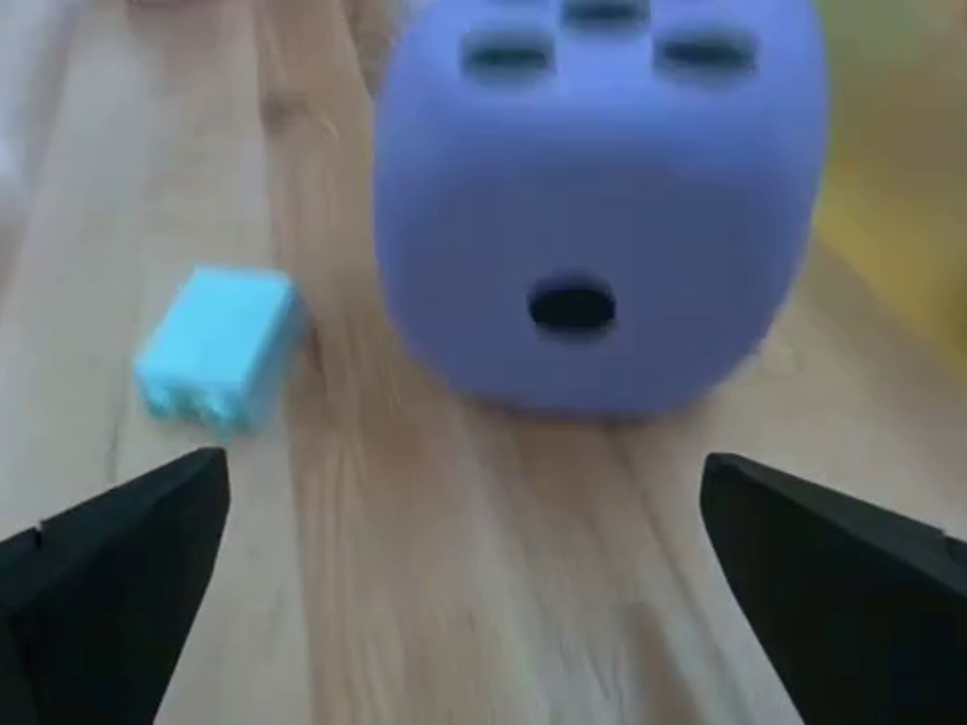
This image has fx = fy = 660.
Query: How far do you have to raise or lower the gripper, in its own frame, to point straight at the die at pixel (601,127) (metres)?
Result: up: 0.055
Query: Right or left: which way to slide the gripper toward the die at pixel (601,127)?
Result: right
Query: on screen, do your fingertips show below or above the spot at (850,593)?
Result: Above
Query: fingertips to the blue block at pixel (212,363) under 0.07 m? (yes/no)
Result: No
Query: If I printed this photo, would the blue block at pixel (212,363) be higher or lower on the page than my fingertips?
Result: Higher
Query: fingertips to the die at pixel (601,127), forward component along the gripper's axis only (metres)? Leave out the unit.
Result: 0.014
